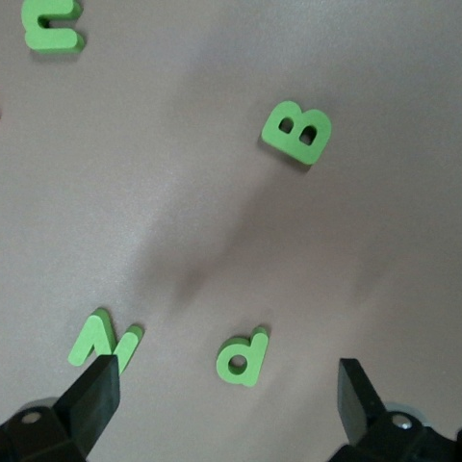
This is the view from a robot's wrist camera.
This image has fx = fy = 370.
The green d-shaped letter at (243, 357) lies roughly 45 millimetres from the fingertips.
